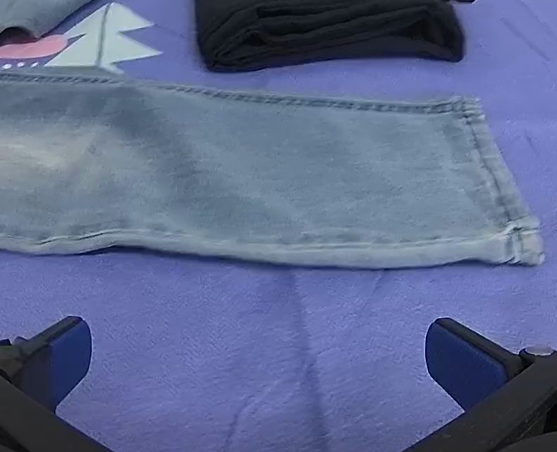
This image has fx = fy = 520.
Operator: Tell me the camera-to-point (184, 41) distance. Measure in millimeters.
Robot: 373
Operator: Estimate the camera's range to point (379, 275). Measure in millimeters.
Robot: 227
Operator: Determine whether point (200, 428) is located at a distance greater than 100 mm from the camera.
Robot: Yes.
